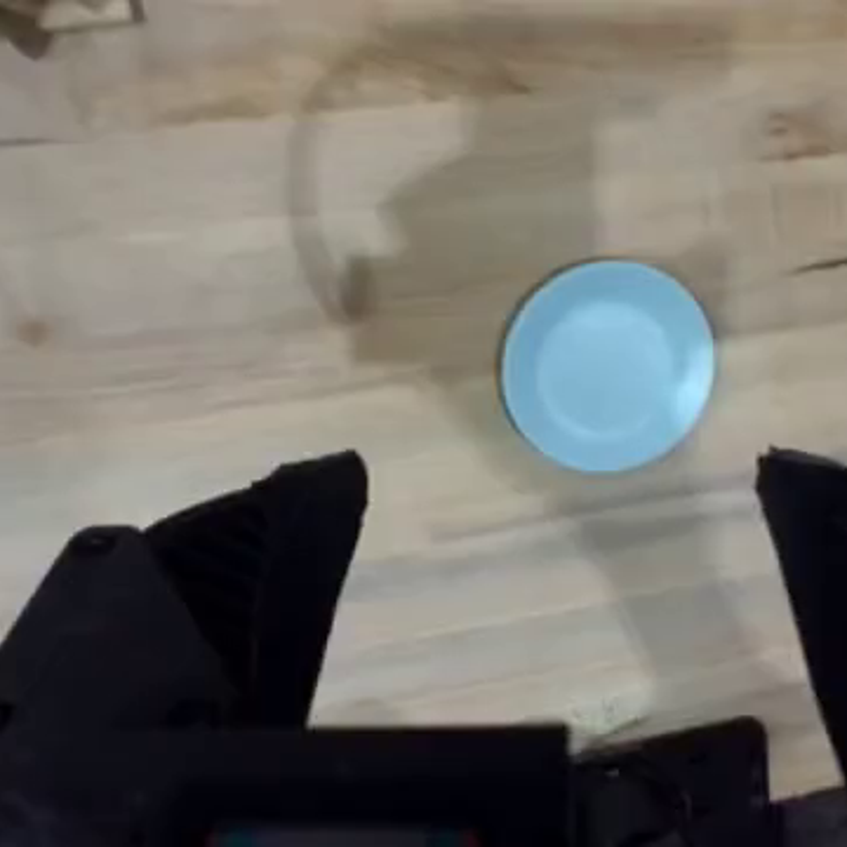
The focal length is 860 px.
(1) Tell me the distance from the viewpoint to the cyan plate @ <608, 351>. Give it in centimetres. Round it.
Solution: 45 cm
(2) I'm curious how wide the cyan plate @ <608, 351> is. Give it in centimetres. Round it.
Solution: 11 cm
